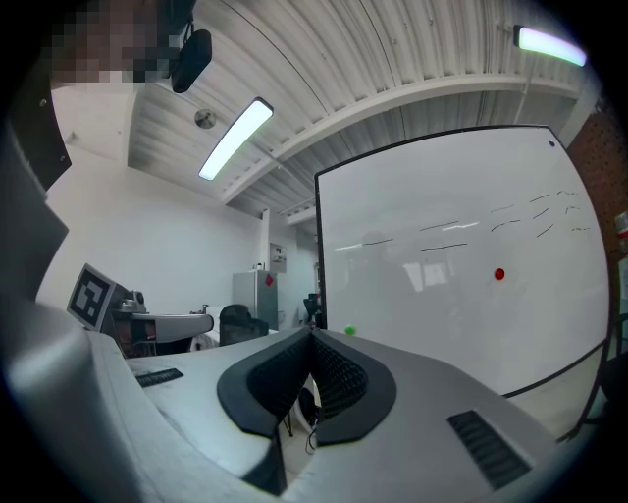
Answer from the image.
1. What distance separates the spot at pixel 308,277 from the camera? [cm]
Approx. 475.7 centimeters.
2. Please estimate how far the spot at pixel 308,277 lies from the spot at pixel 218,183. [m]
Approx. 3.601 meters.
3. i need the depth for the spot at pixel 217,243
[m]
Approx. 2.748 meters.
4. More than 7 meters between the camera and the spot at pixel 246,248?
No.
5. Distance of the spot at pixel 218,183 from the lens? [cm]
Approx. 259.3 centimeters.
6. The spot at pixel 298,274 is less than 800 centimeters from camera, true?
Yes.
